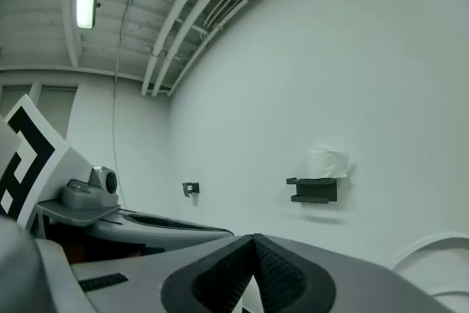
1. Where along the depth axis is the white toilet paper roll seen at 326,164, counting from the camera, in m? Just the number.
0.434
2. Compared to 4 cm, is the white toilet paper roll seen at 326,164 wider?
yes
